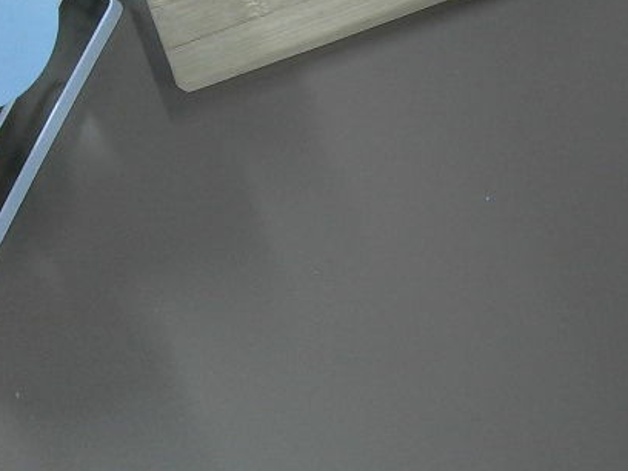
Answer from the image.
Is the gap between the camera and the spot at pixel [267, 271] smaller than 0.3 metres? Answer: No.
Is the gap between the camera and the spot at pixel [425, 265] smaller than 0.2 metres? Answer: No.
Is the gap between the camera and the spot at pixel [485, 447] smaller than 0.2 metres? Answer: No.
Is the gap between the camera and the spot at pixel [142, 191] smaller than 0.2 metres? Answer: No.
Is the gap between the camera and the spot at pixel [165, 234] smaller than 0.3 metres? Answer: No.
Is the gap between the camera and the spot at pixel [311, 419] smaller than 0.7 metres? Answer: Yes.
